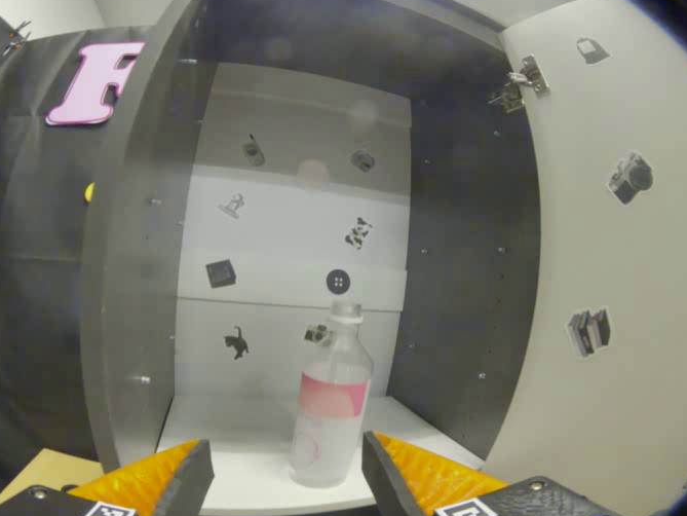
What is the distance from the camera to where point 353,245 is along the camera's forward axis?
0.558m

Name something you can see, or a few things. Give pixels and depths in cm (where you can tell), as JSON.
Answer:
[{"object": "cabinet door", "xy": [648, 252]}, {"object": "bottle", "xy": [330, 411], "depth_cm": 25.3}, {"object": "white shelf", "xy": [247, 452], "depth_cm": 30.6}]

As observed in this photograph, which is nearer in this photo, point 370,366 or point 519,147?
point 370,366

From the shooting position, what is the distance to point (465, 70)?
0.423 m

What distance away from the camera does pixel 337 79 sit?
1.854ft

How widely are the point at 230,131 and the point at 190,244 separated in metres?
0.228

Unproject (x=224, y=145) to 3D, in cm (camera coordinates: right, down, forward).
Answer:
(-18.8, -21.5, 48.6)

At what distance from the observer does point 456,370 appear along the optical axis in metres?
0.407

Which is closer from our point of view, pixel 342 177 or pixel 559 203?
pixel 559 203

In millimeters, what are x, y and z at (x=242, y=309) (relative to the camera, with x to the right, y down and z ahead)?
(-155, 91, 483)

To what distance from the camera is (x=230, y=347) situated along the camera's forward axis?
471 mm

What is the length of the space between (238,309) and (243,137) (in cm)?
32.5

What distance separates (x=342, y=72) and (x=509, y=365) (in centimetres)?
59.4

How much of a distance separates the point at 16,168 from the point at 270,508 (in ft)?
3.150

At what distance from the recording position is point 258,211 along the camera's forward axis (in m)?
0.503

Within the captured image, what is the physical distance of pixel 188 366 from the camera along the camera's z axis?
1.454 ft

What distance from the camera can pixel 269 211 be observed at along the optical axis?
50.9cm

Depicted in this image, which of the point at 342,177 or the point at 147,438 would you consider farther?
the point at 342,177
